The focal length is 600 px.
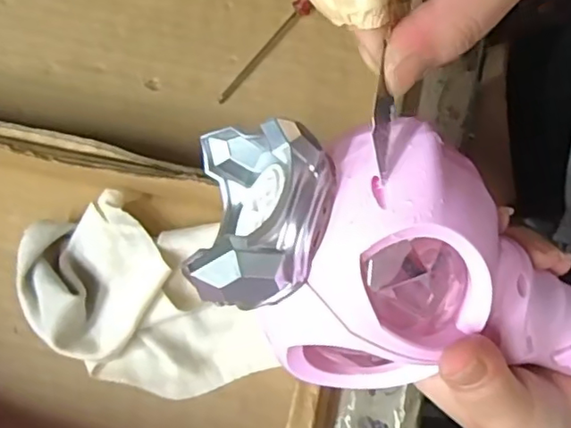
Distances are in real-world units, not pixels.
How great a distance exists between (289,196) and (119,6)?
241mm

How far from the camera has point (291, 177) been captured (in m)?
0.184

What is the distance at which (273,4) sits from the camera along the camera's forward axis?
0.360 metres

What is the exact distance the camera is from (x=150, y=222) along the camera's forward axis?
13.39 inches

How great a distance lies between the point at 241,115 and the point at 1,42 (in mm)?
148

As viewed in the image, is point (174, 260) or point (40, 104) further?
point (40, 104)

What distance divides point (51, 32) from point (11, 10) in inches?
1.13

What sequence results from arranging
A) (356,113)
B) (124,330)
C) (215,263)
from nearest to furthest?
1. (215,263)
2. (124,330)
3. (356,113)

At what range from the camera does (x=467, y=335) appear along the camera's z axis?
20.0 centimetres

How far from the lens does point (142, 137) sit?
35.4 centimetres

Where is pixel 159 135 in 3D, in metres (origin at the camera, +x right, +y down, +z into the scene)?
(-0.071, -0.045, 0.353)

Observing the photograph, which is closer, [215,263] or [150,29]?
[215,263]

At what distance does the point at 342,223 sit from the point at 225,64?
20.3 cm

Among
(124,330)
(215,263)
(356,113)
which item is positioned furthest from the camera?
(356,113)

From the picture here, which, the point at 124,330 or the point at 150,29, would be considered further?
the point at 150,29

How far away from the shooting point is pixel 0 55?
1.203ft

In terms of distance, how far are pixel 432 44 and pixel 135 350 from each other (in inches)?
8.91

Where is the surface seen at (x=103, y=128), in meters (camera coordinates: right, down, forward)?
(-0.103, -0.049, 0.355)

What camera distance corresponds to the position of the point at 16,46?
0.367 meters

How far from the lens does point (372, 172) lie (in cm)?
18.5

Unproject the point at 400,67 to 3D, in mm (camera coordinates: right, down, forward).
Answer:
(35, -44, 177)

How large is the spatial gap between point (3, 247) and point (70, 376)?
0.080 metres

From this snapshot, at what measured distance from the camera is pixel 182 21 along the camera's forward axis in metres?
0.362
